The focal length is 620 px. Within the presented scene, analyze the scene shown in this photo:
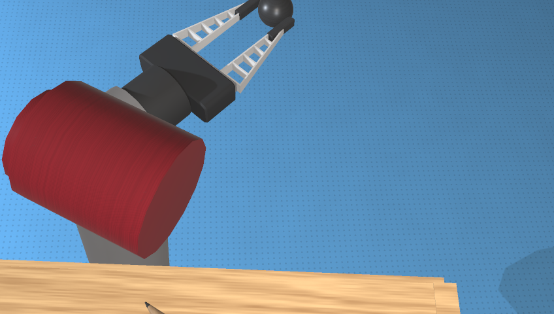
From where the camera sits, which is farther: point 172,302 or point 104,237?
point 104,237

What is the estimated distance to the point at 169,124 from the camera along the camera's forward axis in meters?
0.479

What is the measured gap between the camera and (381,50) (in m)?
1.139

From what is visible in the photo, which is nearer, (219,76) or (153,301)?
(153,301)

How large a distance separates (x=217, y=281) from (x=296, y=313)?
51 mm

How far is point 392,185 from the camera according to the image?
1.003m

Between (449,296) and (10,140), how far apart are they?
42.4 cm

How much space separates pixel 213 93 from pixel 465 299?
51.9cm

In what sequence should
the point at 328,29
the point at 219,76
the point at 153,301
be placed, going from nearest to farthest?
the point at 153,301, the point at 219,76, the point at 328,29

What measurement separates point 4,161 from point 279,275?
0.347m

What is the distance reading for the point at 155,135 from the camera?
17.79 inches

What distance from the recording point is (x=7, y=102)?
3.323 feet

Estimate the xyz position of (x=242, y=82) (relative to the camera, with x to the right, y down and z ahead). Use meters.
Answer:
(-0.038, -0.082, 0.676)

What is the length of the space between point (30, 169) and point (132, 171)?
78 mm

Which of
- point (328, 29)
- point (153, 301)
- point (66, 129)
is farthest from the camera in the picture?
point (328, 29)

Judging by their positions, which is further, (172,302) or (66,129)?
(66,129)

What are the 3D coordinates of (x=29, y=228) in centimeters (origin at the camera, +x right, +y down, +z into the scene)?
(-36.6, 10.6, 91.2)

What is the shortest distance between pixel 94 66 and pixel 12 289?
0.758 meters

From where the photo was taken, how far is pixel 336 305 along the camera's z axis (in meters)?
0.373

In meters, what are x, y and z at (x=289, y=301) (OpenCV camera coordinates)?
(0.007, 0.087, 0.371)

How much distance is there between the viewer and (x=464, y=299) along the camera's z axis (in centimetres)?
92.0

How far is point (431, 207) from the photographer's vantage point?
99.0 cm

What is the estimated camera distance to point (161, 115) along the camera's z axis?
63.6cm
